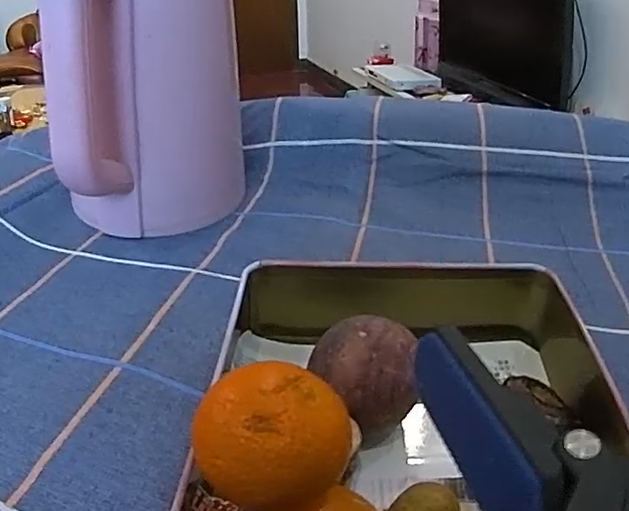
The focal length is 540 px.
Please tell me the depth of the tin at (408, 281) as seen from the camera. 0.248 m, roughly.
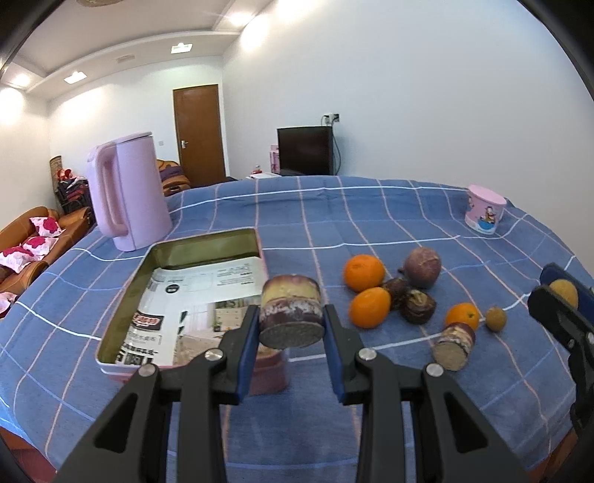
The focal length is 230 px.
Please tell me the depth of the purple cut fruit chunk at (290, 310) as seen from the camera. 0.097 m, roughly.
